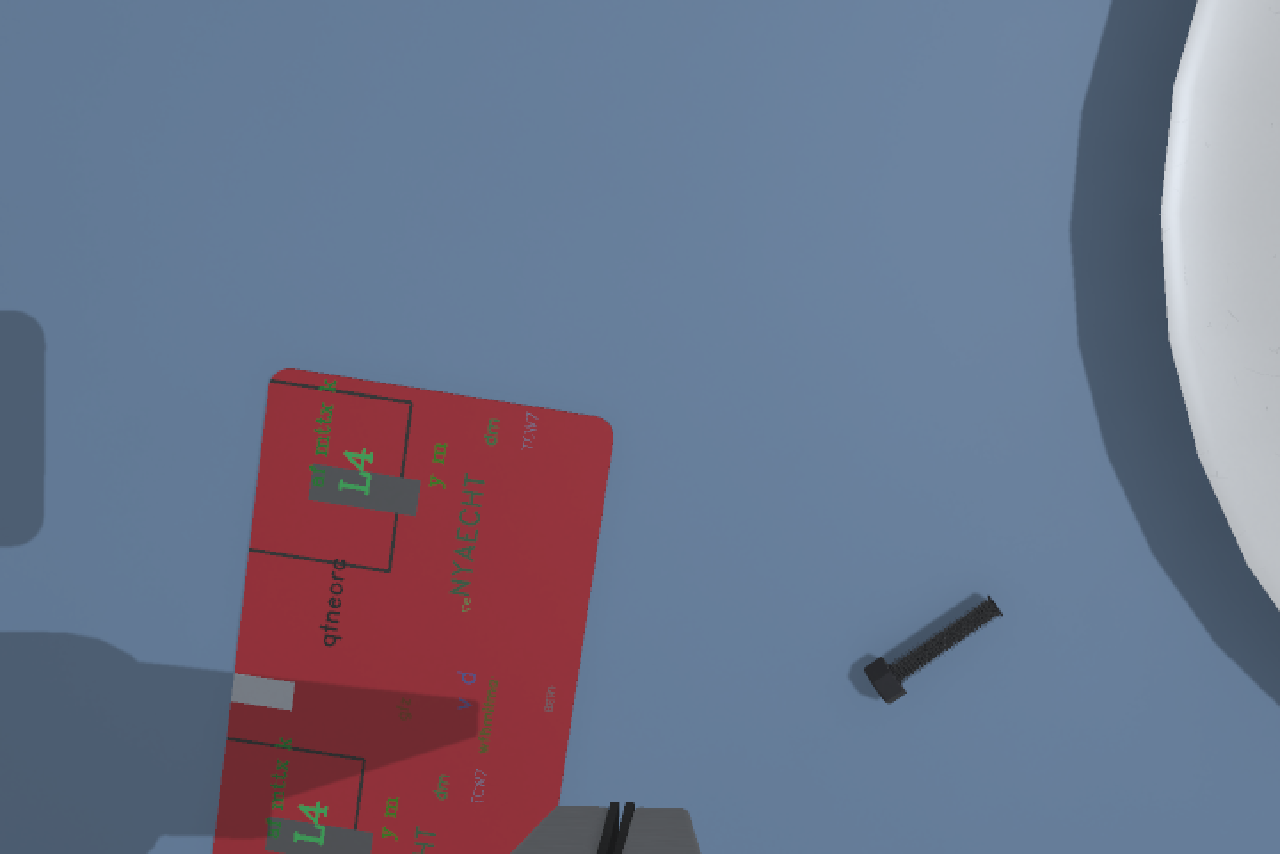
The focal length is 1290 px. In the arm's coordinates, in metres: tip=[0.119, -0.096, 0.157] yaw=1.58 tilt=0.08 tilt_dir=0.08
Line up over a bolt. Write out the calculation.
Bolt: pixel (927, 652)
Where the gripper would land: (649, 665)
Error right in the picture ≈ 0.043 m
Error up in the picture ≈ 0.004 m
Picture right, in the arm's axes = (cos(yaw), sin(yaw)) = (cos(1.58), sin(1.58)) = (-0.009, 1.000)
Picture up, in the arm's axes = (-sin(yaw), cos(yaw)) = (-1.000, -0.009)
Move = error right × picture right + error up × picture up = 0.043 × (-0.009, 1.000) + 0.004 × (-1.000, -0.009) = (-0.004, 0.043) m
New position = tip + move = (0.119, -0.096) + (-0.004, 0.043) = (0.115, -0.053) m
Length of the move = √((-0.004)² + 0.043²) = 0.043 m
Lined up before moving (within 0.02 m)? 0.043 ≥ 0.02, so no
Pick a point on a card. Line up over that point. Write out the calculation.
Card: pixel (409, 620)
Where the gripper would land: (649, 665)
Error right in the picture ≈ -0.038 m
Error up in the picture ≈ 0.006 m
Picture right, in the arm's axes = (cos(yaw), sin(yaw)) = (cos(1.58), sin(1.58)) = (-0.009, 1.000)
Picture up, in the arm's axes = (-sin(yaw), cos(yaw)) = (-1.000, -0.009)
Move = error right × picture right + error up × picture up = -0.038 × (-0.009, 1.000) + 0.006 × (-1.000, -0.009) = (-0.006, -0.038) m
New position = tip + move = (0.119, -0.096) + (-0.006, -0.038) = (0.113, -0.134) m
Length of the move = √((-0.006)² + (-0.038)²) = 0.038 m
Lined up before moving (within 0.02 m)? 0.038 ≥ 0.02, so no
